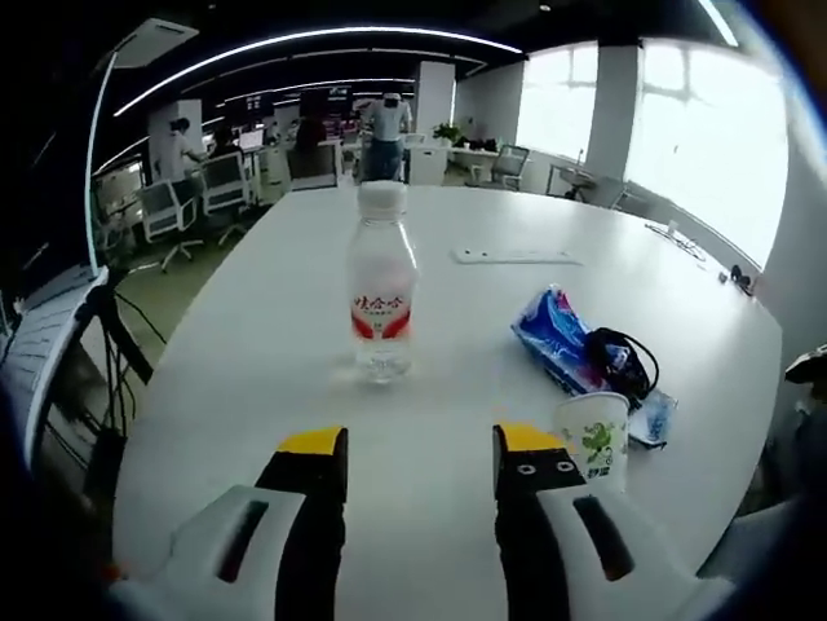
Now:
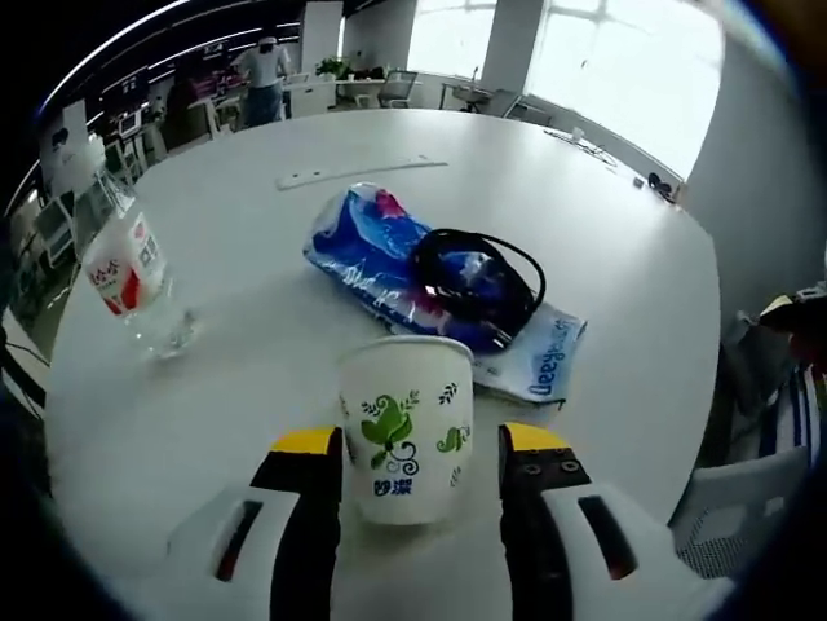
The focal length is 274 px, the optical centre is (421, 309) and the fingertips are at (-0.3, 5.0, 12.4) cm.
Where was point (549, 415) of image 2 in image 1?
[654, 455]
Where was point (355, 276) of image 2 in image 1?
[549, 352]
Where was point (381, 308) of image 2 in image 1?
[565, 377]
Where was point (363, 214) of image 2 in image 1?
[553, 307]
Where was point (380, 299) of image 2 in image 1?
[565, 370]
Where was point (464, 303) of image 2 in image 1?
[618, 380]
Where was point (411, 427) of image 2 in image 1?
[610, 440]
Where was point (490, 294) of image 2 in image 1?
[631, 376]
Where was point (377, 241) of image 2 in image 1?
[562, 329]
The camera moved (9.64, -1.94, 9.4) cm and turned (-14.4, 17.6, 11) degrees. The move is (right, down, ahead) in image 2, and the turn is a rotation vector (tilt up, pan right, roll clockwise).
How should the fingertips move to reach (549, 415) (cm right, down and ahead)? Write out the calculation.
In image 1: (654, 455)
Lens distortion: too large to triangulate
Depth ≈ 16.6 cm
Right of the camera ≈ 9.0 cm
Down from the camera ≈ 7.5 cm
Offset = (right, down, depth) - fingertips = (9.0, 7.5, 16.6) - (-0.3, 5.0, 12.4) = (9.3, 2.5, 4.2) cm
Between the fingers? no
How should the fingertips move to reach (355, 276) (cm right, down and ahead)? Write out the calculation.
In image 1: (549, 352)
Lens distortion: too large to triangulate
Depth ≈ 19.6 cm
Right of the camera = (x - centre x) × depth / focal length = (355 - 421) × 19.6 / 274 = -4.7 cm
Down from the camera = (y - centre y) × depth / focal length = (276 - 309) × 19.6 / 274 = -2.4 cm
Offset = (right, down, depth) - fingertips = (-4.7, -2.4, 19.6) - (-0.3, 5.0, 12.4) = (-4.4, -7.4, 7.2) cm
Between the fingers? no
